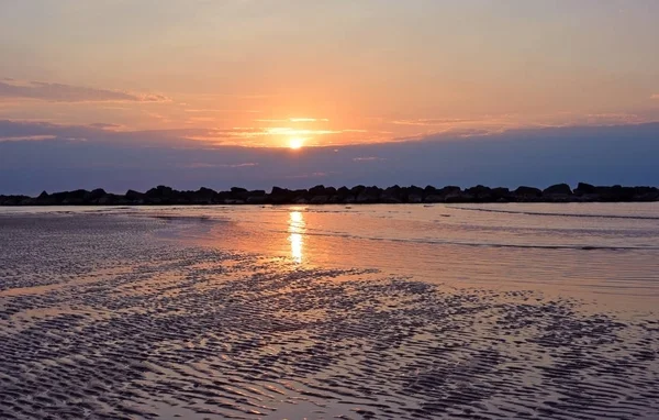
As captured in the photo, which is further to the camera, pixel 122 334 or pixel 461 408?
pixel 122 334

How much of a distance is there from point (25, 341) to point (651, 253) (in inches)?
797

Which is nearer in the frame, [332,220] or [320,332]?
[320,332]

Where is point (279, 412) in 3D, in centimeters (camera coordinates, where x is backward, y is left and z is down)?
(-742, 51, 206)

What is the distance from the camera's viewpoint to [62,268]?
21172mm

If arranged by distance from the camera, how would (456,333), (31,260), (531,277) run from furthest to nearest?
(31,260) → (531,277) → (456,333)

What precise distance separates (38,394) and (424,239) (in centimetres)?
2602

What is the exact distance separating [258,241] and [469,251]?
1040 cm

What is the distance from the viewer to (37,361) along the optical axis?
969 cm

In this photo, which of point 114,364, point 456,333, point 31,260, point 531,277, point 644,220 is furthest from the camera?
point 644,220

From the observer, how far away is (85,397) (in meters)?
7.93

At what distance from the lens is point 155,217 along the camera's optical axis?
6097 cm

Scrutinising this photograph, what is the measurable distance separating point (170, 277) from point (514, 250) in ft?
43.8

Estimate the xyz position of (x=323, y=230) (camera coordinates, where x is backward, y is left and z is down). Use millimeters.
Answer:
(-41000, 339, 1141)

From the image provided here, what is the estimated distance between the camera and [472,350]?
10391 mm

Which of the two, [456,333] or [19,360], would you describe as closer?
[19,360]

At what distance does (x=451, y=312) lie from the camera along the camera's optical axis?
13.6 metres

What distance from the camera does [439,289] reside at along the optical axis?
16.9 metres

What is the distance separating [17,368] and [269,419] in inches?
154

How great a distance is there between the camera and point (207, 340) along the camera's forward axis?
11102 millimetres

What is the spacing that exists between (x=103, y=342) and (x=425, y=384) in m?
5.20

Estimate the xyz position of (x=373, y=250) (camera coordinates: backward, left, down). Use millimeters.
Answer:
(-27812, -1695, 1527)

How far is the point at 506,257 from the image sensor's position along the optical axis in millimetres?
24078
